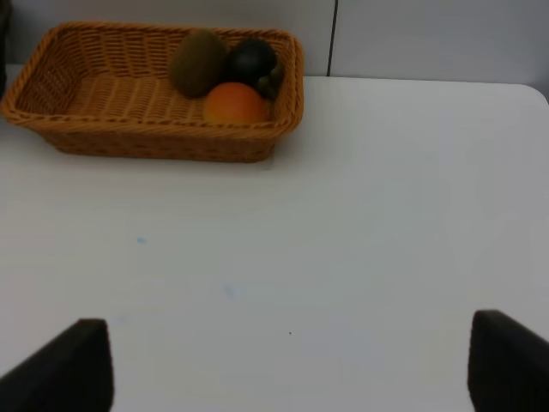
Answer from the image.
Query: How wide is the kiwi near (x=195, y=68), for grasping purposes (inches)?
Result: about 2.3 in
